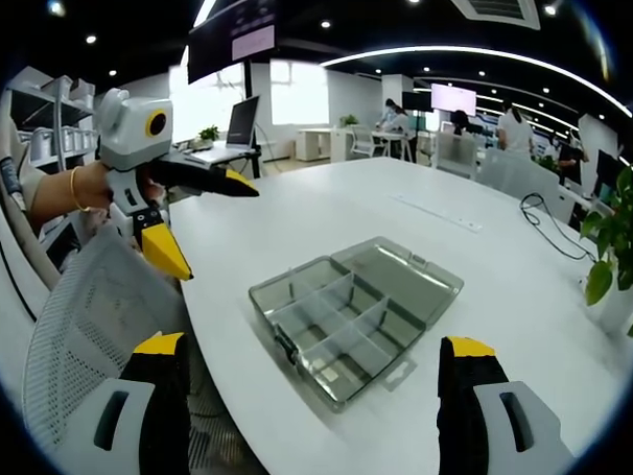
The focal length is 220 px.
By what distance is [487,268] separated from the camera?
1.024 feet

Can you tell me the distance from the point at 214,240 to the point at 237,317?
22.7 cm

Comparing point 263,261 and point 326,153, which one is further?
point 326,153

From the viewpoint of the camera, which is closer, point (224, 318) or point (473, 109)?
point (224, 318)

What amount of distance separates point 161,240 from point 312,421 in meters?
0.193

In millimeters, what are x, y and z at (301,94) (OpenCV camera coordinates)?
(-354, -3405, 4457)

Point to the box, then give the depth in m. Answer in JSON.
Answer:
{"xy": [388, 283], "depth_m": 0.266}

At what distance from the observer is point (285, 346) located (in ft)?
0.595

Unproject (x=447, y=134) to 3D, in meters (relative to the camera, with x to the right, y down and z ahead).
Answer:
(1.218, -0.966, 1.629)

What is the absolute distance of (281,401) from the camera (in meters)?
0.163

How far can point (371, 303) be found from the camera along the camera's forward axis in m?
0.245

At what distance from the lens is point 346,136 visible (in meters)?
3.518

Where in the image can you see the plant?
(617, 247)

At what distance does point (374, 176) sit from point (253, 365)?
77.8 centimetres

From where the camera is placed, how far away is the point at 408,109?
119.68 inches

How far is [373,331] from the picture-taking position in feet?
0.760

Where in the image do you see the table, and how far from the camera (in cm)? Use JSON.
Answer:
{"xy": [325, 209], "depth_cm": 54.2}

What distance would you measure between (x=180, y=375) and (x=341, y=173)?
86.4cm

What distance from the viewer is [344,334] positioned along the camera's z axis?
187mm

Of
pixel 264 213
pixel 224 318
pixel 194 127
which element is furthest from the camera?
pixel 194 127
